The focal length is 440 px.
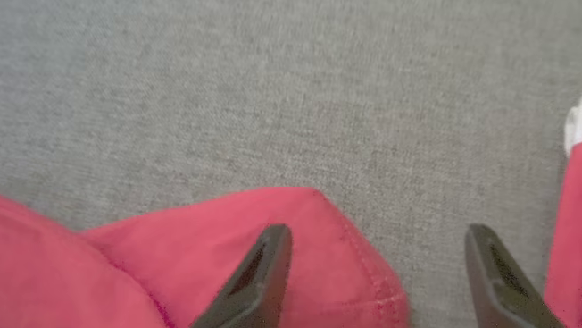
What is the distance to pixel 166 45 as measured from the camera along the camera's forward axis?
178 mm

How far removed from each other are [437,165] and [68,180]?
12.3 cm

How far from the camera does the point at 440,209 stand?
0.457 ft

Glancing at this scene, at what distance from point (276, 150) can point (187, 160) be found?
0.097ft

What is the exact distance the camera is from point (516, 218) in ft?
0.440

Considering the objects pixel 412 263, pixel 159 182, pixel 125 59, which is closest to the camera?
pixel 412 263

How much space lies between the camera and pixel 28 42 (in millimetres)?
186

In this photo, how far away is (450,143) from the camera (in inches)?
5.82

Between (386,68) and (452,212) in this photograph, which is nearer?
(452,212)

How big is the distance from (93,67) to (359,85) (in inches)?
3.81

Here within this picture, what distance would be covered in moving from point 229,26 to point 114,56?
4.3 cm

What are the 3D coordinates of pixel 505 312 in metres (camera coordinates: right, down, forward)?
(0.039, 0.027, 0.073)

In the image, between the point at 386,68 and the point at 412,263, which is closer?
the point at 412,263

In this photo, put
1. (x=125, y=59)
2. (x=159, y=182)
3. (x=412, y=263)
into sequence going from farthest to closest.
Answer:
(x=125, y=59)
(x=159, y=182)
(x=412, y=263)

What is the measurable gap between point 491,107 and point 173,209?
0.377 feet

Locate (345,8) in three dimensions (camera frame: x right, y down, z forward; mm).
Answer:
(22, -60, 176)

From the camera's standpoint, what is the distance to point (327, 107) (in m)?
0.159

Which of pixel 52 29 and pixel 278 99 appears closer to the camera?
pixel 278 99

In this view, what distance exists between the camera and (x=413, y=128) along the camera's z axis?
0.152 metres

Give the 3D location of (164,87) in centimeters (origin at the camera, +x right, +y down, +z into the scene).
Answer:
(-4.4, -2.7, 17.0)

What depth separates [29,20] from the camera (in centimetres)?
19.1

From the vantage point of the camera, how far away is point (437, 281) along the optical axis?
131 millimetres

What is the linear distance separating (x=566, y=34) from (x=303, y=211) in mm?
127
